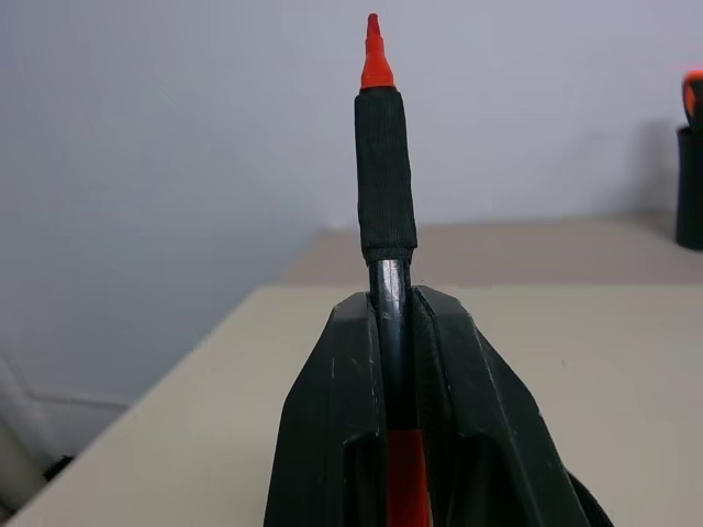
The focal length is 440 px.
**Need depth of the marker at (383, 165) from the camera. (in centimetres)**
10.4

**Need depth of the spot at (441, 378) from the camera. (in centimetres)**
6.5

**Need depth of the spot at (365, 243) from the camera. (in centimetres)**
10.1

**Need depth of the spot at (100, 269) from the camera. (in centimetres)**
83.0

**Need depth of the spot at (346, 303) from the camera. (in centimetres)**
9.7

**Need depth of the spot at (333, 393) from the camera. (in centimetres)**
6.4

